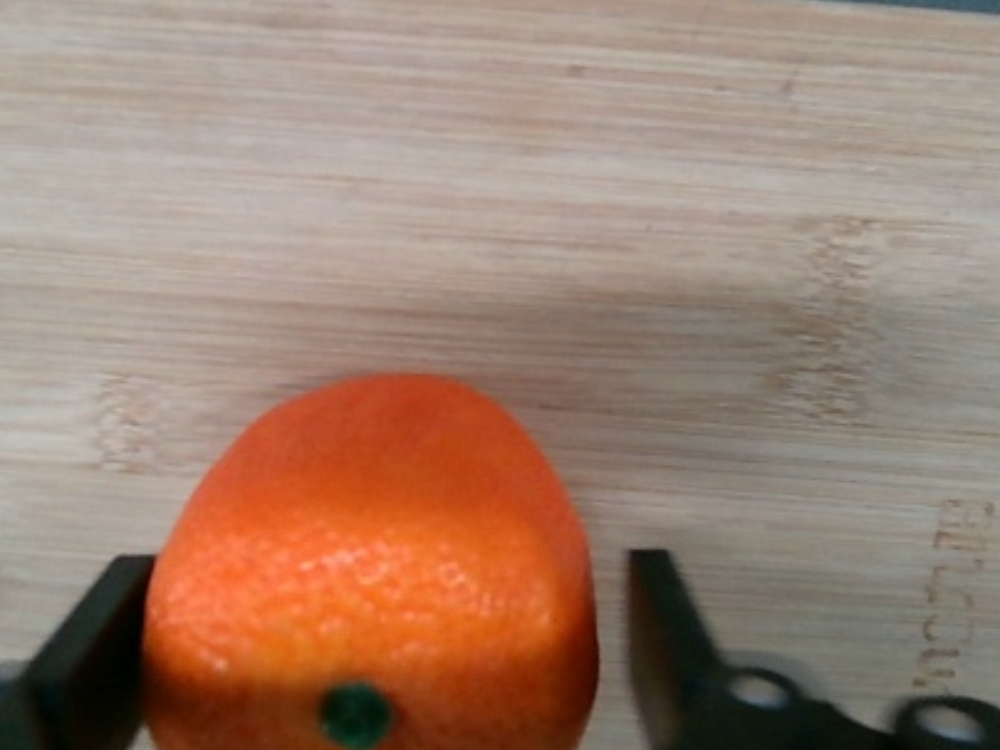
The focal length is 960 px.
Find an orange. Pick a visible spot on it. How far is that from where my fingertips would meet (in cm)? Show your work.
Where the fingertips would meet: pixel (397, 628), depth ≈ 16.4 cm
Orange: pixel (372, 617), depth ≈ 12.0 cm
Forward = object depth - fingertip depth = 12.0 - 16.4 = -4.4 cm
Right of the fingertips ≈ 0.0 cm
Down from the fingertips ≈ -1.8 cm
Straight-line distance = sqrt(forward^2 + right^2 + down^2) = sqrt((-4.4)^2 + 0.0^2 + (-1.8)^2) = 4.8 cm
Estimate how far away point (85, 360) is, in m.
0.173
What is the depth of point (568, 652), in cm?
12.7
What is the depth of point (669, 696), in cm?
12.4
